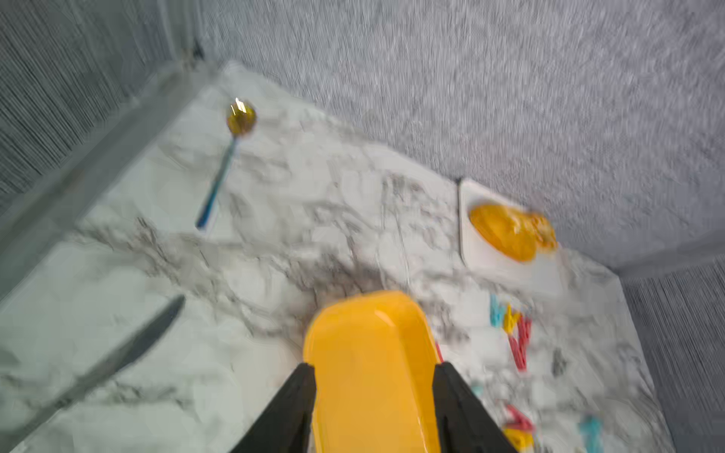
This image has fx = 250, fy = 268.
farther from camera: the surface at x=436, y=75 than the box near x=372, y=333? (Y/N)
Y
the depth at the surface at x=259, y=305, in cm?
31.3 centimetres
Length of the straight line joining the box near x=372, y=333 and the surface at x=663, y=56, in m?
0.577 metres
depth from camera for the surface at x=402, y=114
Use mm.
512 millimetres
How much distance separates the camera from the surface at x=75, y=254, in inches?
10.2 inches
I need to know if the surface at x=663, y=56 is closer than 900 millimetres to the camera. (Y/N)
Y
